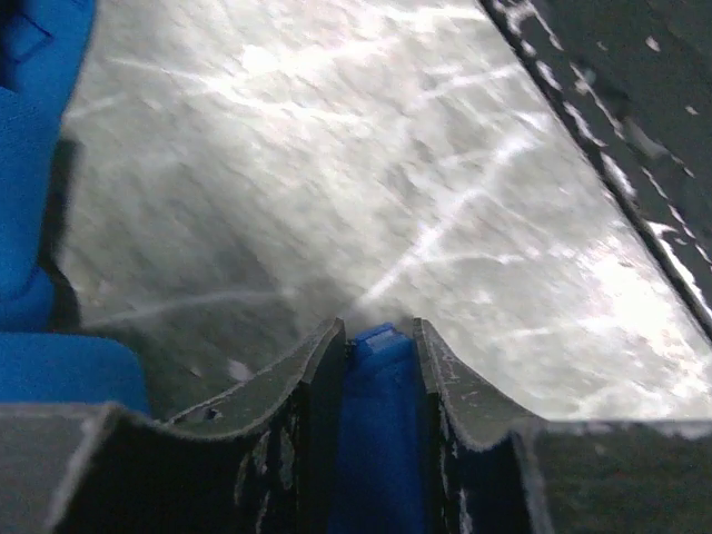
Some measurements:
### depth of point (x=638, y=451)
Measure in metres. Round it.
0.03 m

### depth of point (x=472, y=273)
Measure in metres. Round it.
0.15 m

### depth of point (x=316, y=347)
Measure in metres. Round it.
0.11 m

